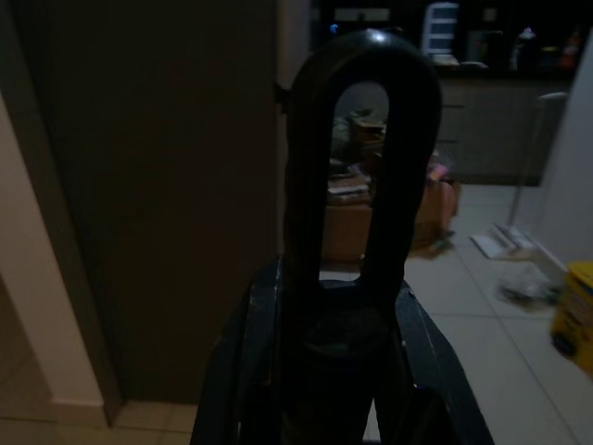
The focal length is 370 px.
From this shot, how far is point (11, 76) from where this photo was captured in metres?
0.647

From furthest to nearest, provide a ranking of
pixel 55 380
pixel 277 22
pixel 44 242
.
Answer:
pixel 55 380 > pixel 44 242 > pixel 277 22

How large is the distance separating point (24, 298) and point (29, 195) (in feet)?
0.893

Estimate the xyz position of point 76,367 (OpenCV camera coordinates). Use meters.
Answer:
(-0.546, 0.356, 0.905)

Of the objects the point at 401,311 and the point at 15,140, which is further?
the point at 15,140

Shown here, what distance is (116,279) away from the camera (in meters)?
0.867

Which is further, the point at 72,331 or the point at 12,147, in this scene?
the point at 72,331

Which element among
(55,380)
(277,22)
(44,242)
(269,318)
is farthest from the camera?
(55,380)

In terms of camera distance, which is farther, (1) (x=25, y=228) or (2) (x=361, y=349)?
(1) (x=25, y=228)

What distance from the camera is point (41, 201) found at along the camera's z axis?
732 mm

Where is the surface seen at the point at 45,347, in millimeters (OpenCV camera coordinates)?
(-610, 300, 886)

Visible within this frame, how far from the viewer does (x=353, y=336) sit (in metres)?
0.073

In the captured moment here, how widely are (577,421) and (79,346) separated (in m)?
1.340

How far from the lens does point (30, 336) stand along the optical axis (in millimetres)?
877

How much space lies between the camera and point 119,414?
3.336 ft

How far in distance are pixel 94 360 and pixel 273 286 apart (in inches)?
40.46

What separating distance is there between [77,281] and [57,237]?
0.395 feet

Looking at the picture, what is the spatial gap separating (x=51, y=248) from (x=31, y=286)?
0.403ft

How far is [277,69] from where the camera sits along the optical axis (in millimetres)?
659

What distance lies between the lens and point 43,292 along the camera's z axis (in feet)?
2.682

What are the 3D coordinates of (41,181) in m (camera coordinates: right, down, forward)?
(-0.510, -0.084, 0.728)

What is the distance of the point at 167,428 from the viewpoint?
3.235 feet

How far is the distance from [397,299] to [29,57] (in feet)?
2.774
